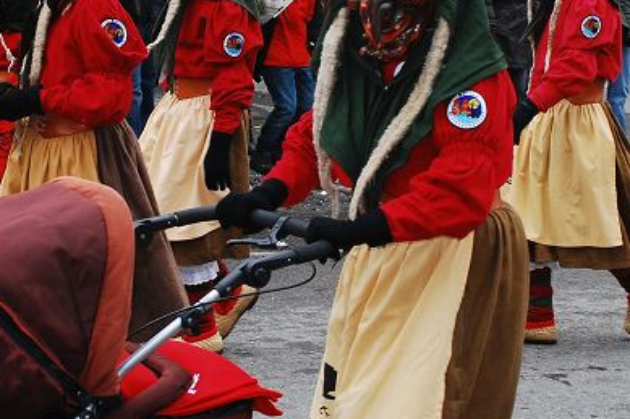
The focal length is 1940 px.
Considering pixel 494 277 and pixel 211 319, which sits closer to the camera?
pixel 494 277

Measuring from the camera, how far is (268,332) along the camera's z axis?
8657 millimetres

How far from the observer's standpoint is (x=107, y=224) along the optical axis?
4.43 m

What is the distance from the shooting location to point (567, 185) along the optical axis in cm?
862

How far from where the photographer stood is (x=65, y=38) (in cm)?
728

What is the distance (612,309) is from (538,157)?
1172 mm

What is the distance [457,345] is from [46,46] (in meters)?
2.89

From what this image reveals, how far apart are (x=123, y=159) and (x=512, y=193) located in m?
2.06

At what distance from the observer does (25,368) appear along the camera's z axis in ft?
14.1

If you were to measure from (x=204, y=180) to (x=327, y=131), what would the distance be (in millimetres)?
2848

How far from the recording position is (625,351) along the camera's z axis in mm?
8626

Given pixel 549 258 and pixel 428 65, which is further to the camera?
pixel 549 258

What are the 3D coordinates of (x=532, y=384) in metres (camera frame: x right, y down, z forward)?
(0.88, 0.71, 7.96)

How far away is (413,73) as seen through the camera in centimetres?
501

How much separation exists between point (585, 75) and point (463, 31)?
3.56 meters

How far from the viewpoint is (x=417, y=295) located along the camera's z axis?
4.98m

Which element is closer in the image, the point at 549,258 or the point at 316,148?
the point at 316,148

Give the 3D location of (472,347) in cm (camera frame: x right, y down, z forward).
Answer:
(40, 35, 500)

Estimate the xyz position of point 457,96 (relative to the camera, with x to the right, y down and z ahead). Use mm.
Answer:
(362, -288, 4930)

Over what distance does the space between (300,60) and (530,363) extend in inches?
186

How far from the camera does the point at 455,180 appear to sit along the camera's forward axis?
4.86m
